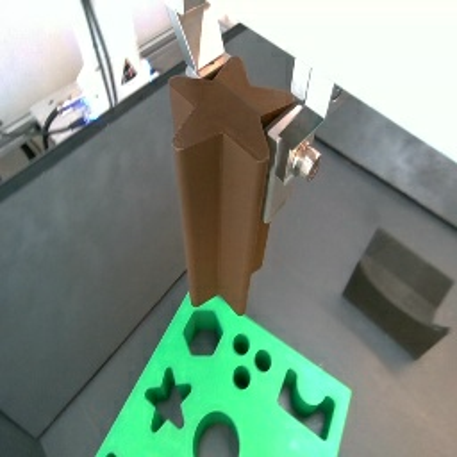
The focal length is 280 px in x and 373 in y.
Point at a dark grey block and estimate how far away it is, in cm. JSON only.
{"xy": [395, 288], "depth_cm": 44.4}
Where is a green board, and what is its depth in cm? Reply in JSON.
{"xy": [241, 379], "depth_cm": 37.1}
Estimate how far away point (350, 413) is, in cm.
36.9
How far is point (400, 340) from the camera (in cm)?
40.2
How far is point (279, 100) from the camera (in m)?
0.123
